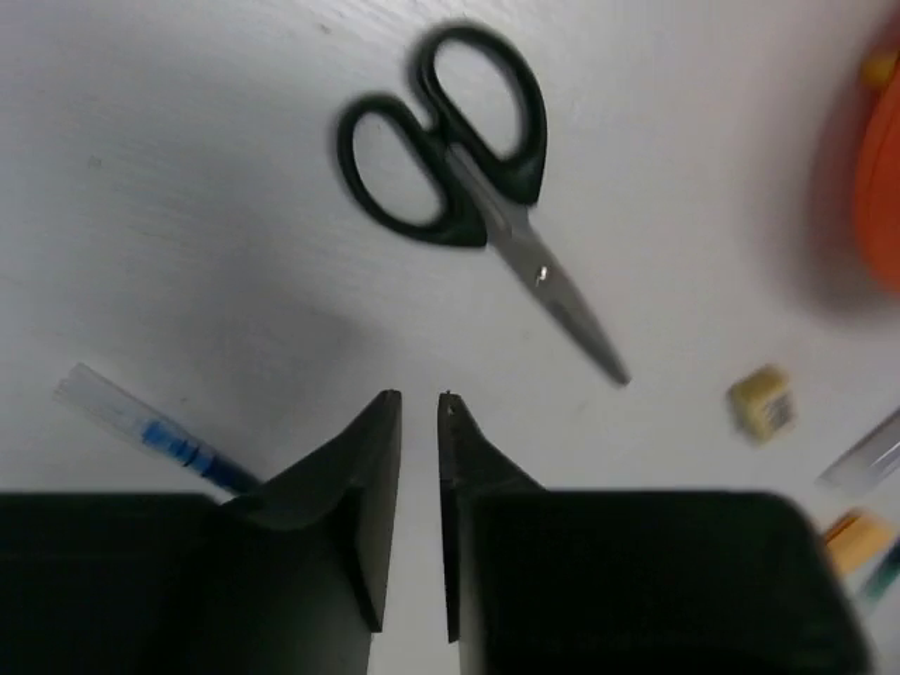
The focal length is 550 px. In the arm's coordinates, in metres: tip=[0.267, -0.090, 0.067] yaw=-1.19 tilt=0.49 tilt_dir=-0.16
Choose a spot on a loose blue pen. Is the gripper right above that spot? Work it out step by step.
Loose blue pen: at (141, 422)
Where the gripper would land: (383, 320)
Gap right in the image ≈ -0.089 m
Gap up in the image ≈ -0.031 m
Image right, in the arm's axes = (cos(yaw), sin(yaw)) = (cos(-1.19), sin(-1.19)) = (0.372, -0.928)
Image up, in the arm's axes = (-sin(yaw), cos(yaw)) = (0.928, 0.372)
Move = gap right · image right + gap up · image up = -0.089 · (0.372, -0.928) + (-0.031) · (0.928, 0.372) = (-0.062, 0.071) m
Goal = tip + move = (0.267, -0.090) + (-0.062, 0.071) = (0.205, -0.019) m
Length of the move = √((-0.062)² + 0.071²) = 0.094 m
Lined up (within 0.02 m)? 0.094 ≥ 0.02, so no
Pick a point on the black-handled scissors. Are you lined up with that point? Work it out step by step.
Black-handled scissors: at (478, 182)
Where the gripper would land: (383, 320)
Gap right in the image ≈ 0.033 m
Gap up in the image ≈ 0.048 m
Image right, in the arm's axes = (cos(yaw), sin(yaw)) = (cos(-1.19), sin(-1.19)) = (0.372, -0.928)
Image up, in the arm's axes = (-sin(yaw), cos(yaw)) = (0.928, 0.372)
Move = gap right · image right + gap up · image up = 0.033 · (0.372, -0.928) + 0.048 · (0.928, 0.372) = (0.057, -0.013) m
Goal = tip + move = (0.267, -0.090) + (0.057, -0.013) = (0.324, -0.103) m
Length of the move = √(0.057² + (-0.013)²) = 0.058 m
Lined up (within 0.02 m)? 0.058 ≥ 0.02, so no
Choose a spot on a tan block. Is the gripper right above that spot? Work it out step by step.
Tan block: at (761, 400)
Where the gripper would land: (383, 320)
Gap right in the image ≈ 0.167 m
Gap up in the image ≈ -0.052 m
Image right, in the arm's axes = (cos(yaw), sin(yaw)) = (cos(-1.19), sin(-1.19)) = (0.372, -0.928)
Image up, in the arm's axes = (-sin(yaw), cos(yaw)) = (0.928, 0.372)
Move = gap right · image right + gap up · image up = 0.167 · (0.372, -0.928) + (-0.052) · (0.928, 0.372) = (0.014, -0.174) m
Goal = tip + move = (0.267, -0.090) + (0.014, -0.174) = (0.281, -0.264) m
Length of the move = √(0.014² + (-0.174)²) = 0.175 m
Lined up (within 0.02 m)? 0.175 ≥ 0.02, so no
